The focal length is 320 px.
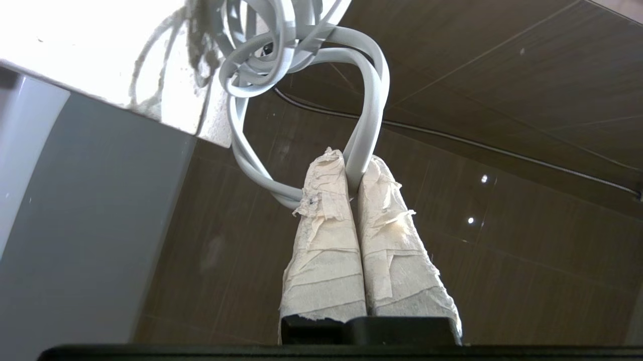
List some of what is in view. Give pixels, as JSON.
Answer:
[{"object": "grey cord", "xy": [369, 101]}]

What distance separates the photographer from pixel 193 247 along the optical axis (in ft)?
3.196
